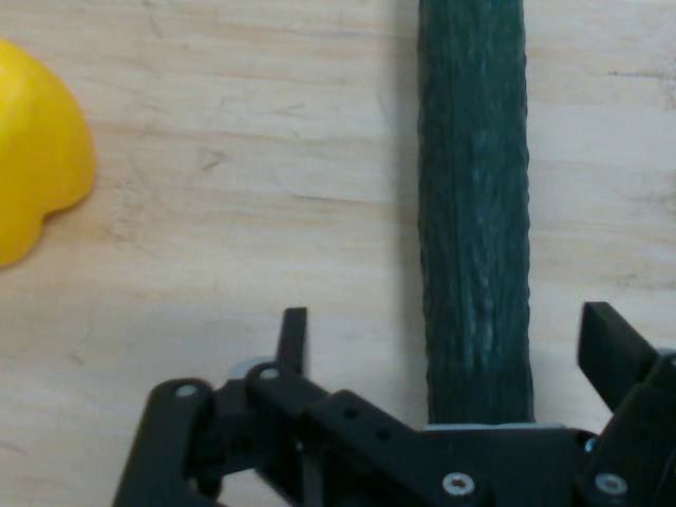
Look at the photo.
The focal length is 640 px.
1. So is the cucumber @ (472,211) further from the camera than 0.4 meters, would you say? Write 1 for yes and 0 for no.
0
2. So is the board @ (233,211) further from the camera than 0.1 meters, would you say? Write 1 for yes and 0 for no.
1
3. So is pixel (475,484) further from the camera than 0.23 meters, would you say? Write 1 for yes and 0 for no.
0
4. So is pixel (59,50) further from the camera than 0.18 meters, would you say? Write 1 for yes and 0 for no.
1
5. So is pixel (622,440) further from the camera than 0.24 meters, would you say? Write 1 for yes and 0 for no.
0
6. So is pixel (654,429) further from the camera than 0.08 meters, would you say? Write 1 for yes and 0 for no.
1
